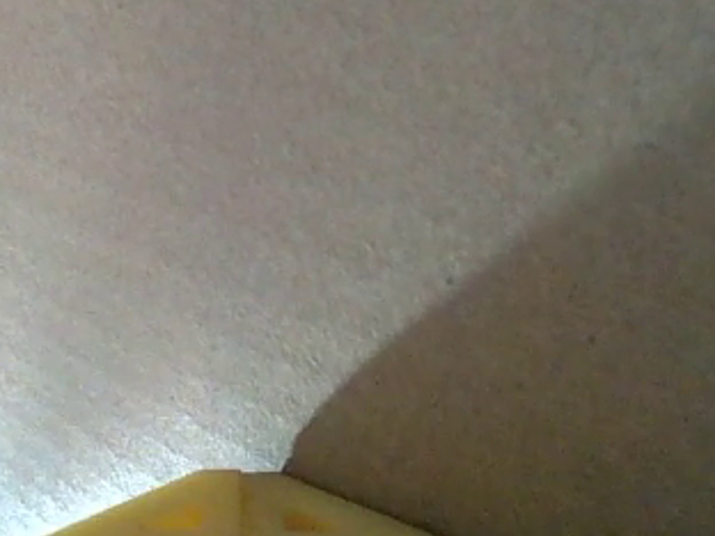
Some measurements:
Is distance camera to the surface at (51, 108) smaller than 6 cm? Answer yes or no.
no
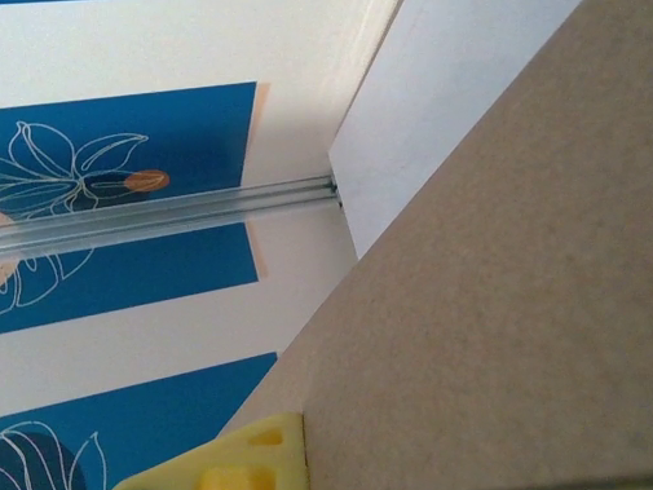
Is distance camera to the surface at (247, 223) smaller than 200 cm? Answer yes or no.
yes
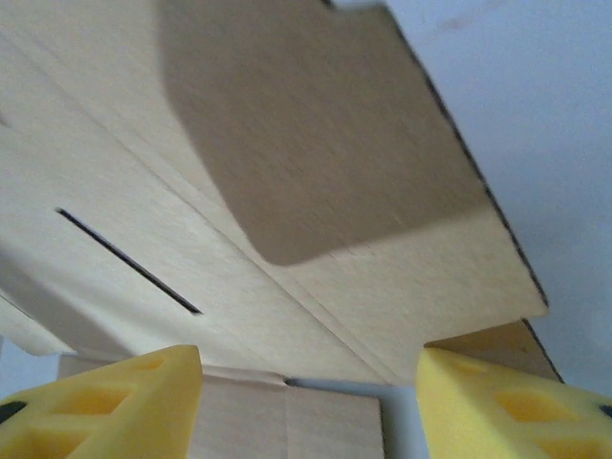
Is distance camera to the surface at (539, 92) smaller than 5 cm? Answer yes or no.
no
